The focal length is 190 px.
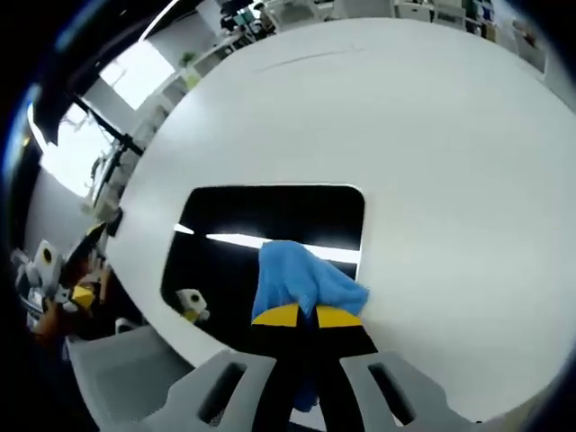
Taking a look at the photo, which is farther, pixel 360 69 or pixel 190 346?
pixel 360 69

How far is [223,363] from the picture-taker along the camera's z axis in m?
0.049

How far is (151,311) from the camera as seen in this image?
0.192 metres

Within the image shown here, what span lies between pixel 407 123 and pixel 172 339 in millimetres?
374

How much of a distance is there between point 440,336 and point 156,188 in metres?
0.483

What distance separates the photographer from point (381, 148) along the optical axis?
6.38 inches

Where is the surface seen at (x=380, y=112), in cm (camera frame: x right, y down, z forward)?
(9.6, -12.5, 18.1)

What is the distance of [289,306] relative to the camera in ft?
0.319

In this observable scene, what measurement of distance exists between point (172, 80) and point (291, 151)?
5167 millimetres

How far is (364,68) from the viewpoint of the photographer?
23.1cm

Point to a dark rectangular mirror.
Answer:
(270,225)

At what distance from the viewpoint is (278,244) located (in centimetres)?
12.6

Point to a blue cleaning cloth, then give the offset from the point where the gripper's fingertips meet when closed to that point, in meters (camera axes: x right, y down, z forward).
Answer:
(301, 281), offset (-0.009, -0.019, -0.021)

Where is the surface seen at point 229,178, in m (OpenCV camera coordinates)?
(-0.083, -0.050, 0.220)

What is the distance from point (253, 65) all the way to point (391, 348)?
0.686 m

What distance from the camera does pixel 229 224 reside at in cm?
18.4

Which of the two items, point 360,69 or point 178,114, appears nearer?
point 360,69

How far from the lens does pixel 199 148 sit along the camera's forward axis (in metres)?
0.293

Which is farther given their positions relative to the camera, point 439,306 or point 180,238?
point 180,238
